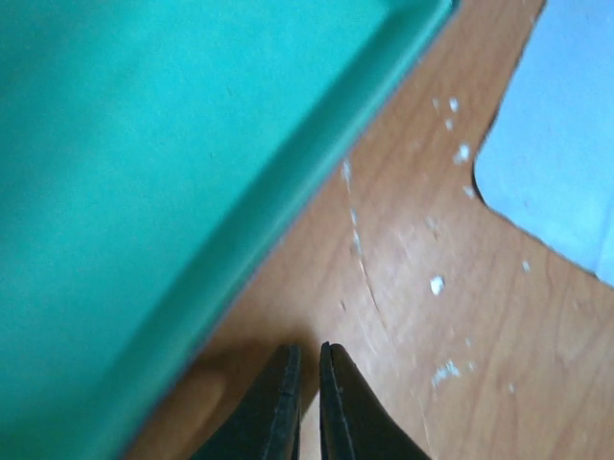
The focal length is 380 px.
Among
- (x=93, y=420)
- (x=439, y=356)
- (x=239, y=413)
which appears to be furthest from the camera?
(x=439, y=356)

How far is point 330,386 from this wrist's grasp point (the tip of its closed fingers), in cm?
2.2

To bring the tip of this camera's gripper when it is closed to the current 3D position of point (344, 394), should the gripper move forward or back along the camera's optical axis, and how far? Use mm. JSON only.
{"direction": "back", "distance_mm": 29}

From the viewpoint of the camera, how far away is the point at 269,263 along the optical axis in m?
0.098

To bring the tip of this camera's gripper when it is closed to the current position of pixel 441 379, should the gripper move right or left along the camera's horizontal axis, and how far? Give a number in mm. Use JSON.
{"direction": "right", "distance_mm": 39}

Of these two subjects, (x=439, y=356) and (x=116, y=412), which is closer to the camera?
(x=116, y=412)

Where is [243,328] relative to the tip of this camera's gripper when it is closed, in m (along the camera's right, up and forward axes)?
(-0.017, 0.010, 0.000)

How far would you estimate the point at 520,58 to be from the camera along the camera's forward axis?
4.81 inches

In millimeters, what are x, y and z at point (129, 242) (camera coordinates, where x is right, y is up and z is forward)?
(-40, -3, 87)

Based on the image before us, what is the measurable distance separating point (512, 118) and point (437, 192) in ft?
0.124

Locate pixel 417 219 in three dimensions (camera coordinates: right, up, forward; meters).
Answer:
(0.033, 0.003, 0.110)

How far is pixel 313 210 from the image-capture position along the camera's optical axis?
10.1 centimetres

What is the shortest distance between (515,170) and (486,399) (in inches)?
2.85

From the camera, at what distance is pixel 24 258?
8.1 centimetres

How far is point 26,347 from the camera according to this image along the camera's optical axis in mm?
81

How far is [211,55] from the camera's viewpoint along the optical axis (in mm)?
94

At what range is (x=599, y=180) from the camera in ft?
0.421

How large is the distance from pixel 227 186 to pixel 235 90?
2.5 centimetres

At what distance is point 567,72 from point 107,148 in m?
0.146

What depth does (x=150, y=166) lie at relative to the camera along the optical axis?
8.9 cm

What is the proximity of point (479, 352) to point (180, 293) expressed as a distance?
0.292 feet

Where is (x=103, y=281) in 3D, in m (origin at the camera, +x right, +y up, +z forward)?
(-0.046, -0.011, 0.085)

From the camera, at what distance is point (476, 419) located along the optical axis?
113 millimetres

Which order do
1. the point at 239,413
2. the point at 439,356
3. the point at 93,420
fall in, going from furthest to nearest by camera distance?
the point at 439,356
the point at 93,420
the point at 239,413

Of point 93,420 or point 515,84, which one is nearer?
point 93,420

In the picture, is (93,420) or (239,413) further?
(93,420)

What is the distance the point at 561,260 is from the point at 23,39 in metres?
0.163
